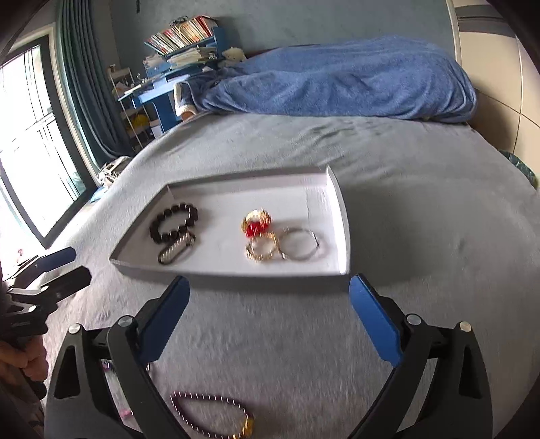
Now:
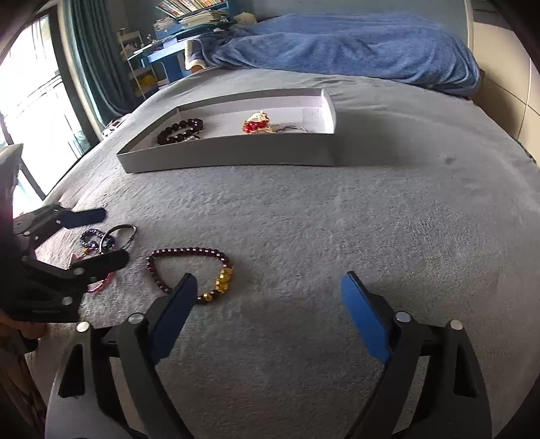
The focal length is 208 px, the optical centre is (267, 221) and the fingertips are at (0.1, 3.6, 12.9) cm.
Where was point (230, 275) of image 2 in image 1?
[253, 423]
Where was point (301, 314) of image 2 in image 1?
out of view
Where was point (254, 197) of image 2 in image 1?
[265, 341]
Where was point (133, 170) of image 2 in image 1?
[130, 276]
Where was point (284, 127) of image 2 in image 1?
[288, 230]
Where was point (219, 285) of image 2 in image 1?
[245, 432]
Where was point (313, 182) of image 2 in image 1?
[324, 318]
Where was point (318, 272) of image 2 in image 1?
[328, 417]
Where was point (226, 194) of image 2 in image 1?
[237, 336]
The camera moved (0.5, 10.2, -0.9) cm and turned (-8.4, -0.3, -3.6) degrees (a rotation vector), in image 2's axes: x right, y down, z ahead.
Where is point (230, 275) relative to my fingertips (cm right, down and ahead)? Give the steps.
Same point in image 1: (253, 423)
Lens distortion: too large to triangulate
Depth ≈ 13.4 cm
Right of the camera ≈ -2.5 cm
Down from the camera ≈ 3.6 cm
Offset = (right, down, depth) - fingertips = (-2.5, 3.6, 13.4) - (0.1, 3.6, 12.9) = (-2.6, 0.0, 0.5) cm
Between the fingers? maybe
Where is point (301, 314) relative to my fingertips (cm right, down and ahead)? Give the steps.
Same point in image 1: out of view, so can't triangulate
Depth ≈ 11.3 cm
Right of the camera ≈ 2.0 cm
Down from the camera ≈ 5.5 cm
Offset = (right, down, depth) - fingertips = (2.0, 5.5, 11.3) - (0.1, 3.6, 12.9) = (1.9, 1.9, -1.6) cm
Between the fingers? maybe
